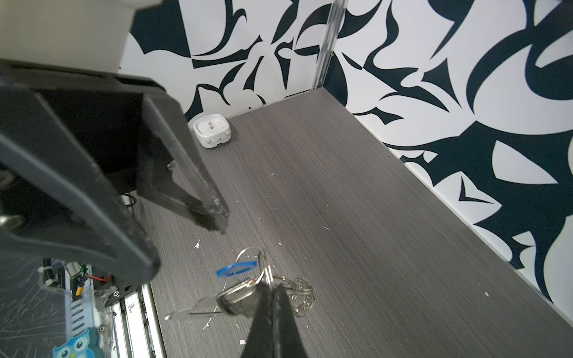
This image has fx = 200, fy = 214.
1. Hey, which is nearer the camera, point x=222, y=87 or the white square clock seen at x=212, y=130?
Comparing point x=222, y=87 and the white square clock seen at x=212, y=130, the smaller distance from the camera belongs to the white square clock seen at x=212, y=130.
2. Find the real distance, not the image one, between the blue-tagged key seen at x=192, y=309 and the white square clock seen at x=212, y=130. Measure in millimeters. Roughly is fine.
The distance of the blue-tagged key seen at x=192, y=309 from the white square clock seen at x=212, y=130 is about 401 mm.
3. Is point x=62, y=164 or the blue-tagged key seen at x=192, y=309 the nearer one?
Depth-wise, of point x=62, y=164 and the blue-tagged key seen at x=192, y=309, the nearer is point x=62, y=164.
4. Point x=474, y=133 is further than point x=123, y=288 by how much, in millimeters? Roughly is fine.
Subtracting the depth of point x=123, y=288 from that of point x=474, y=133 gives 101 mm.
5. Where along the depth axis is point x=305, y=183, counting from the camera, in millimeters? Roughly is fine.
Seen from the camera, point x=305, y=183 lies at a depth of 538 mm.
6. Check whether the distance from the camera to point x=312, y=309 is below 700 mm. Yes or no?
Yes.
